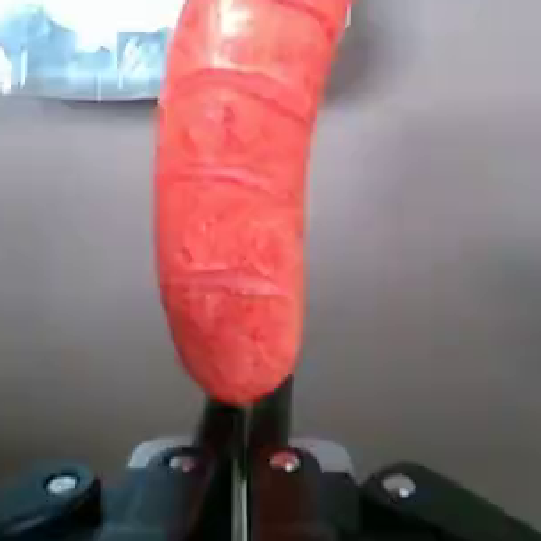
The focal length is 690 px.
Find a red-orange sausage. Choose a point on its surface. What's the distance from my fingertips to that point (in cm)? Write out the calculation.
Where the fingertips would meet: pixel (254, 408), depth ≈ 15.6 cm
Red-orange sausage: pixel (262, 18), depth ≈ 12.1 cm
Forward = object depth − fingertip depth = 12.1 − 15.6 = -3.5 cm
Right of the fingertips ≈ 0.3 cm
Down from the fingertips ≈ -8.0 cm
Straight-line distance = √(forward² + right² + down²) = √((-3.5)² + 0.3² + (-8.0)²) = 8.7 cm
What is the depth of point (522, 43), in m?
0.277
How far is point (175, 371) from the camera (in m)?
0.308
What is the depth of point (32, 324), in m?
0.311
